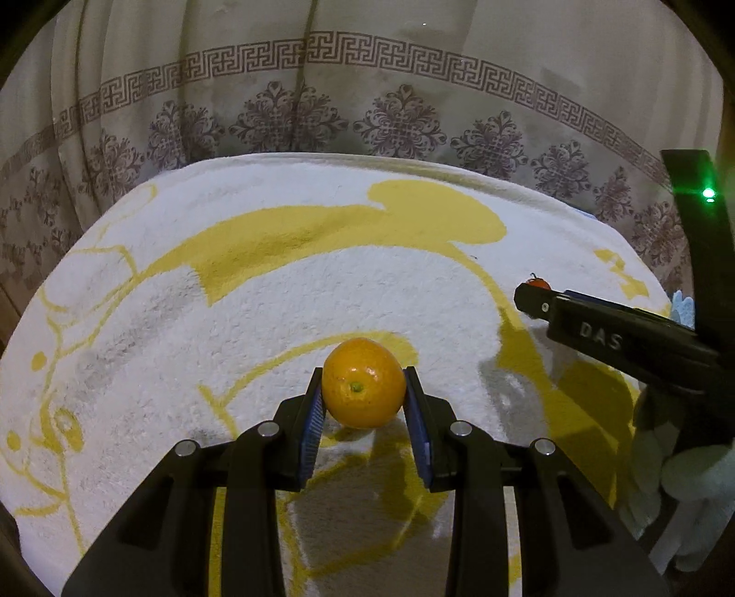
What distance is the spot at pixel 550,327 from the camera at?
About 10.9 centimeters.
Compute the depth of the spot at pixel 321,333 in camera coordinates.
Maybe 16.2 centimeters.
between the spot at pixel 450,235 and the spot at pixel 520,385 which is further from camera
The spot at pixel 450,235.
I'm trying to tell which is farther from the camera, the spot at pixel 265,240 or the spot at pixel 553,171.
The spot at pixel 553,171, I'd say.
